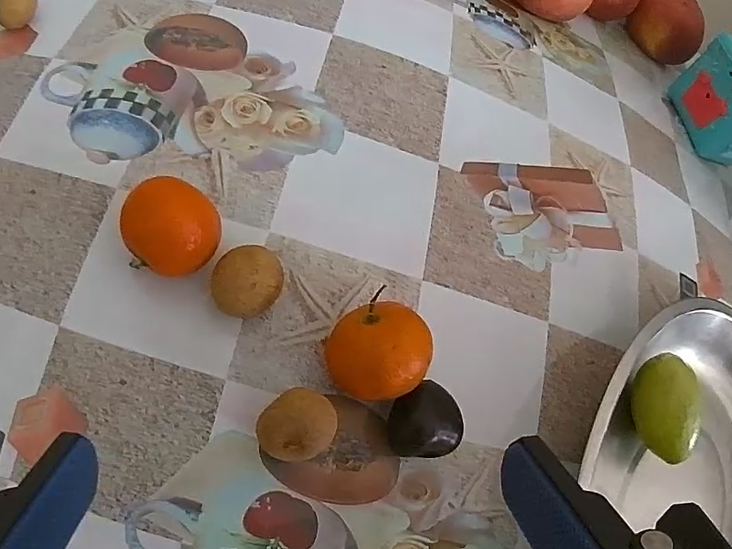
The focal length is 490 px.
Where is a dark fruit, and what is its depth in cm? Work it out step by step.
Position in the image: (424, 420)
Edges: (390, 447), (457, 403)
Apparent size = √((457 - 390)² + (447 - 403)²) = 80 px
Physical size ≈ 2.8 cm
Distance = focal length × physical size / apparent size = 490 × 2.8 / 80 = 17.1 cm
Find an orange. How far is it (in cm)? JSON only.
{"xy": [377, 351], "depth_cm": 15.3}
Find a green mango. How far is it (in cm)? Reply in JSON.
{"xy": [665, 407], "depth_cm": 16.9}
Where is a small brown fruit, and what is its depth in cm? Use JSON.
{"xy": [15, 7], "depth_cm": 19.1}
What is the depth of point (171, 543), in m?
0.149
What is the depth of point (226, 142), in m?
0.202
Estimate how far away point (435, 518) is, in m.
0.167
